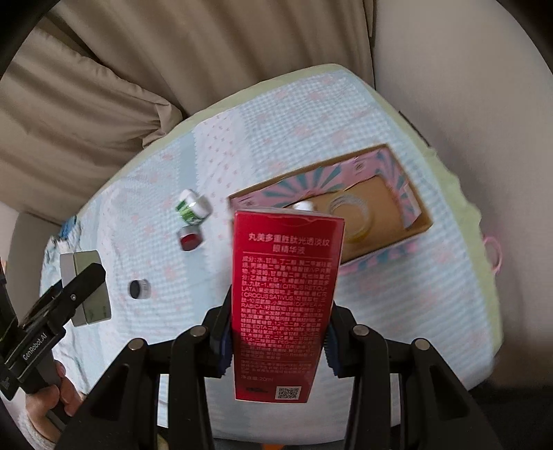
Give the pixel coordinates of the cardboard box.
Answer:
(410, 237)

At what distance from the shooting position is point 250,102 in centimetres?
59.1

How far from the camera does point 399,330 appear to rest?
30.2 centimetres

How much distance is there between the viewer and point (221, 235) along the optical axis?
0.484 m

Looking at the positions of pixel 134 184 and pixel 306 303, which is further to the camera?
pixel 134 184

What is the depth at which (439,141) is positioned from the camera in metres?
0.483

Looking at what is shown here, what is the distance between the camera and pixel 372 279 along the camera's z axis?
35.0 cm

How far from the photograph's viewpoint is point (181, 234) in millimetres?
470

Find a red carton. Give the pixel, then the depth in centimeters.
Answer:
(285, 298), 8.2 centimeters

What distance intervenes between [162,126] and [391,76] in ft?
3.003

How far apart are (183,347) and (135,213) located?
733 millimetres

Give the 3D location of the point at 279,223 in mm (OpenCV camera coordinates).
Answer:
(1, -5, 79)

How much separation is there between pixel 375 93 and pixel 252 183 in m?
0.469

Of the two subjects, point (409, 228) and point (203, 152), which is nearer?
point (409, 228)

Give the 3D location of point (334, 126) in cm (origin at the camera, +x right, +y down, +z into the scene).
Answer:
(14.5, -27.8, 47.0)

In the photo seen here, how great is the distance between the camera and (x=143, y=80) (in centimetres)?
50.3

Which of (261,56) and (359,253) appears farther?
(261,56)

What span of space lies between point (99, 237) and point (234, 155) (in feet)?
2.279

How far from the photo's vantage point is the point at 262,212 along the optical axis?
0.079 m
